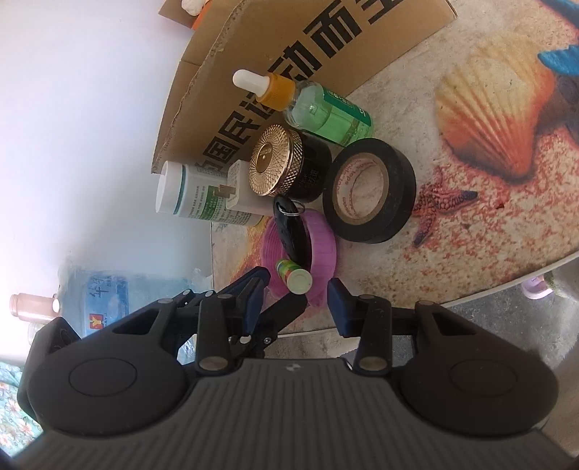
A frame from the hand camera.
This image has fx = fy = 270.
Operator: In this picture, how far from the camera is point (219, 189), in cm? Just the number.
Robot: 22.3
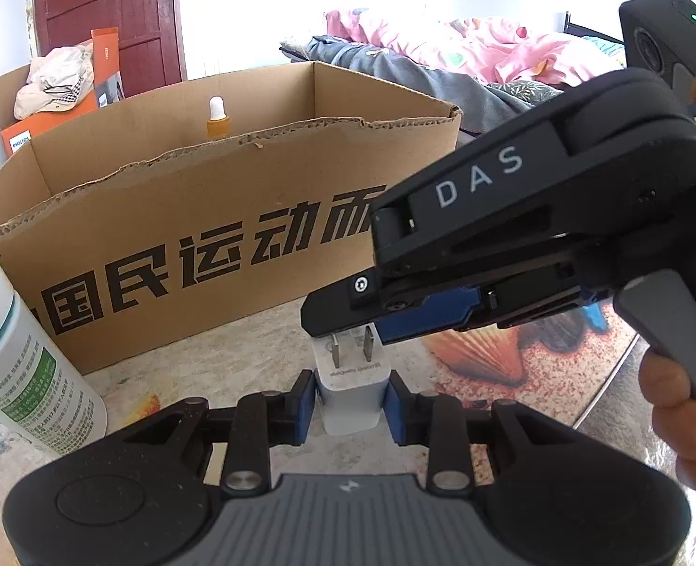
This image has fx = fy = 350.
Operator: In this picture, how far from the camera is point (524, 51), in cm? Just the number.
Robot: 54.2
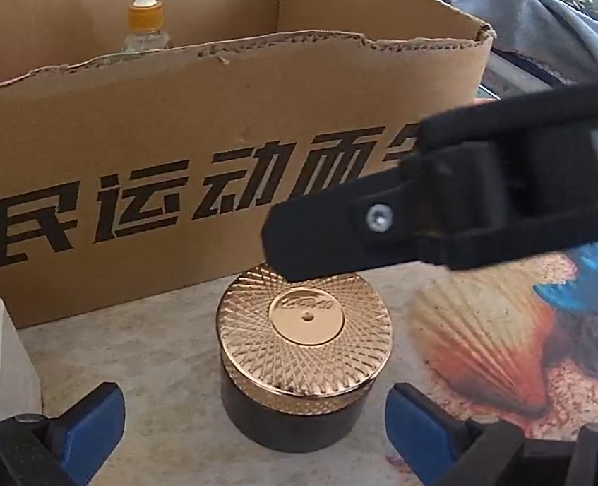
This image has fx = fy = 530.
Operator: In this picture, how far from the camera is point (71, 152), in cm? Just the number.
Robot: 15.7
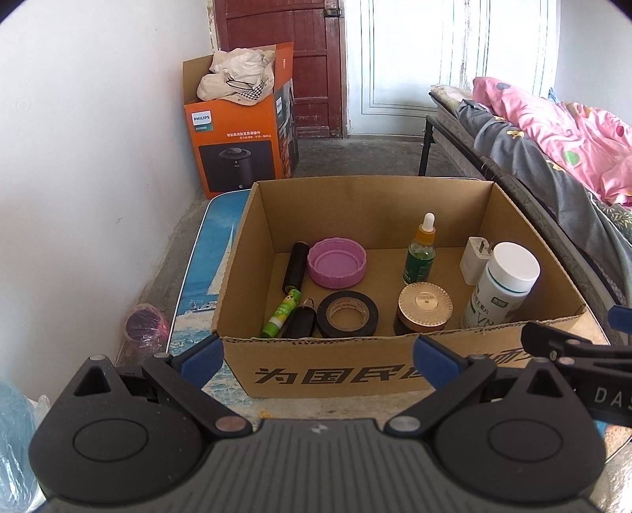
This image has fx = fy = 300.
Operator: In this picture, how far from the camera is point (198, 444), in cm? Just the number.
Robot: 5.1
